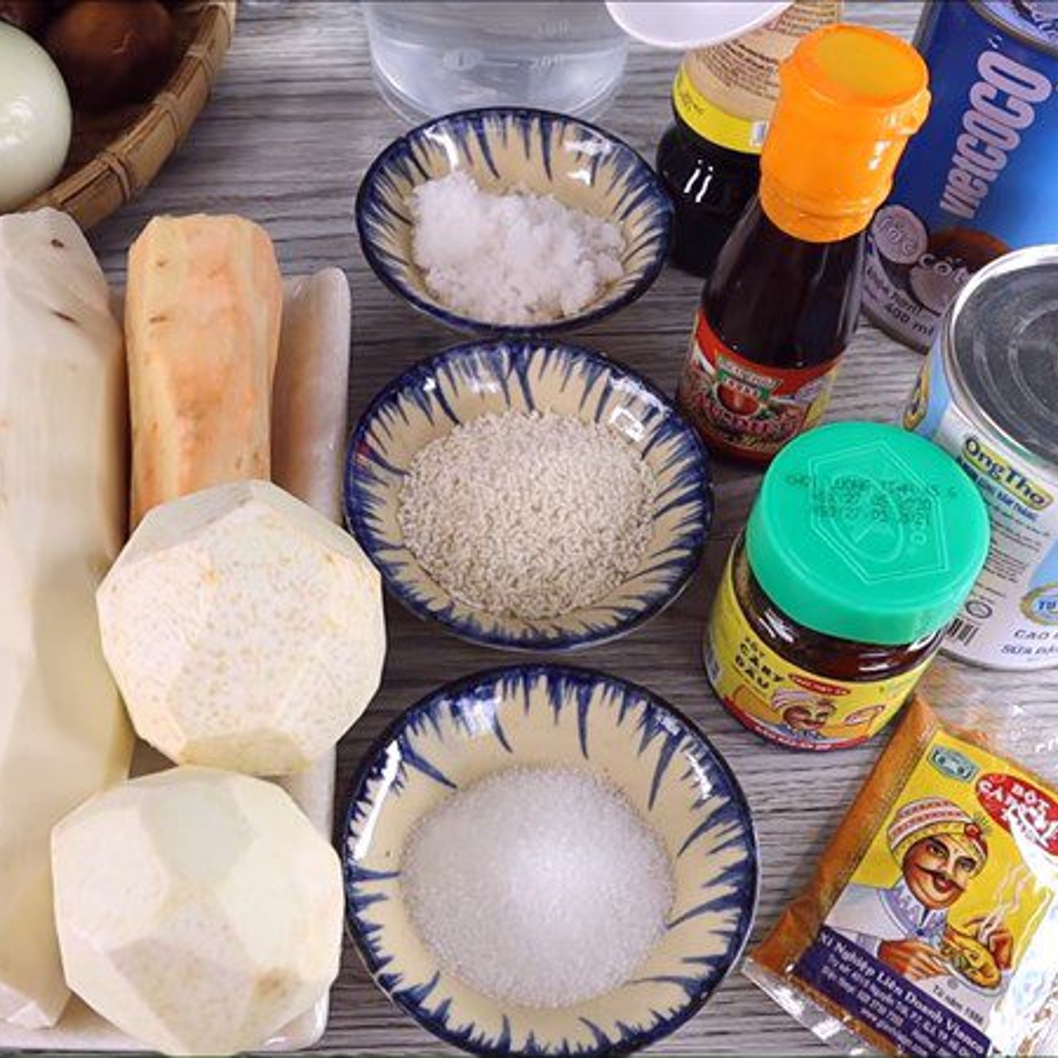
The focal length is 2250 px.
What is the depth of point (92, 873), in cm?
46.8
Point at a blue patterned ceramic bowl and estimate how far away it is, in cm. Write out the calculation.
Location: (527, 391)
Edge pixels: (353, 438), (711, 518)
Size in pixels = √((711 - 353)² + (518 - 438)²) = 367 px
Physical size ≈ 9.4 cm
Distance from the camera = focal length × physical size / size in pixels = 2250 × 9.4 / 367 = 57.6 cm
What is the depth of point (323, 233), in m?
0.662
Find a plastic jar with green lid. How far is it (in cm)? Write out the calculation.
Location: (842, 584)
Edge pixels: (765, 737), (918, 438)
Size in pixels = √((918 - 765)² + (737 - 438)²) = 336 px
Physical size ≈ 7.5 cm
Distance from the camera = focal length × physical size / size in pixels = 2250 × 7.5 / 336 = 50.2 cm
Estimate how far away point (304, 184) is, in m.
0.674
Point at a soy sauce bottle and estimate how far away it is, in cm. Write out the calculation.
Location: (802, 243)
Edge pixels: (727, 454), (873, 31)
Size in pixels = √((873 - 727)² + (454 - 31)²) = 447 px
Physical size ≈ 10.7 cm
Distance from the camera = focal length × physical size / size in pixels = 2250 × 10.7 / 447 = 53.9 cm
